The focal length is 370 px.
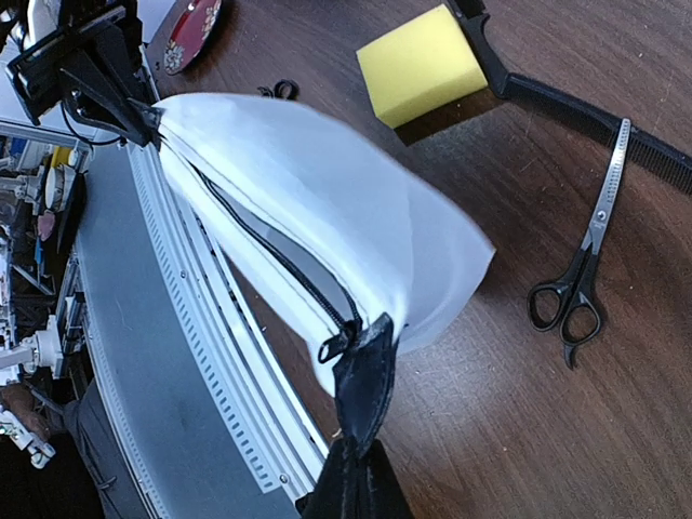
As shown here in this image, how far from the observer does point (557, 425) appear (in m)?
0.205

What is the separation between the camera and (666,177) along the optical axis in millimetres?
171

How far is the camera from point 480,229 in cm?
24.5

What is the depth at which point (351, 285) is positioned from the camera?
113mm

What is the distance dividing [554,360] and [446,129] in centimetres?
18.4

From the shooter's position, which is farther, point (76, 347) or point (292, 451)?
point (76, 347)

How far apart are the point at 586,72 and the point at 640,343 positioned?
188 millimetres

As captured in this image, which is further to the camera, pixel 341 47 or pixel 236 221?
pixel 341 47

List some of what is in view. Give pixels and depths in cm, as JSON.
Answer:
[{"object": "slim black comb", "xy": [584, 108], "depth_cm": 20.1}]

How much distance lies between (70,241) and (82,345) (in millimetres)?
286

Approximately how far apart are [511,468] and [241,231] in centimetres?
24.2

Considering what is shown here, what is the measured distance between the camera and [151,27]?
0.617 m

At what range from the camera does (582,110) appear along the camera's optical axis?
0.663ft

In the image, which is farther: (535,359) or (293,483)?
(293,483)

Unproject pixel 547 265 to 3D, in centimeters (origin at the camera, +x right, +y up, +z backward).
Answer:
(12.9, -0.5, -21.8)

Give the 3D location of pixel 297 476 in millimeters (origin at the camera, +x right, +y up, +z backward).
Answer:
(-55, -224, -327)

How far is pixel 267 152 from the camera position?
0.141m

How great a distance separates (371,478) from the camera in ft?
0.229
